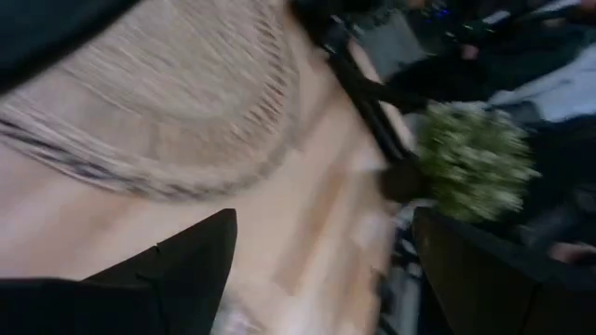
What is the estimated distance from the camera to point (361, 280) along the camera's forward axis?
0.417 meters

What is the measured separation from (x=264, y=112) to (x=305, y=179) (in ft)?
0.326

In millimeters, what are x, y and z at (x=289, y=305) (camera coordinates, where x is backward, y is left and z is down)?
(-308, 11, 139)

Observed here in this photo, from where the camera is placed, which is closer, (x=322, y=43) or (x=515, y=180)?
(x=515, y=180)

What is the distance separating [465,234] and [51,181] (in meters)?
0.232

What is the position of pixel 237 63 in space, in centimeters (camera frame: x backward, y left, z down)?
(-34.7, 7.2, -12.3)

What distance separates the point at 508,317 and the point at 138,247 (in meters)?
0.225

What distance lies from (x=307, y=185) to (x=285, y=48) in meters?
0.203

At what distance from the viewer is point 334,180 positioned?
1.439 feet

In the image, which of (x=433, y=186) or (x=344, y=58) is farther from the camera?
(x=344, y=58)

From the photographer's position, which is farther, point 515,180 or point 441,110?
point 441,110

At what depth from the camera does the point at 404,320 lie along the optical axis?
459 millimetres

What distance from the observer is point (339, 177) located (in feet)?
1.477

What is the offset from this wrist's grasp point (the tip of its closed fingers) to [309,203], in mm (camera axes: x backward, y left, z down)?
(-271, -2, 23)

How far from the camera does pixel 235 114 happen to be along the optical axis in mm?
323

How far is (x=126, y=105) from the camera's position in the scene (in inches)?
9.39

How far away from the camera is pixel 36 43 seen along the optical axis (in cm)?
20.4

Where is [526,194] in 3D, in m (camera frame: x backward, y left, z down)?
(-0.522, -0.397, 0.043)

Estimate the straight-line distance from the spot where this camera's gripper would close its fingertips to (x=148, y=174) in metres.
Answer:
0.180

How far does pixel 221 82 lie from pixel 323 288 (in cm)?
26.0

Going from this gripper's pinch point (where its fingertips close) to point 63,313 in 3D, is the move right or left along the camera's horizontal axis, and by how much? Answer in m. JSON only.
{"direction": "left", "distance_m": 0.040}

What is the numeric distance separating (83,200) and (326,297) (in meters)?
0.266

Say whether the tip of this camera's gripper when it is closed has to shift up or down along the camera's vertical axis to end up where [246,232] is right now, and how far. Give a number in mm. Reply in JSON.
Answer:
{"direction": "down", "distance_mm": 41}

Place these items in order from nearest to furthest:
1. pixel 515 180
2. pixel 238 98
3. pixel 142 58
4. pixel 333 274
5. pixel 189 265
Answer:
pixel 189 265
pixel 142 58
pixel 238 98
pixel 333 274
pixel 515 180

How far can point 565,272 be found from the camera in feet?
0.201

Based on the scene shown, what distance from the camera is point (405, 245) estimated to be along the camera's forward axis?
1.784 ft

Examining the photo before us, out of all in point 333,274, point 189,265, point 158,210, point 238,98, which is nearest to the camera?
point 189,265
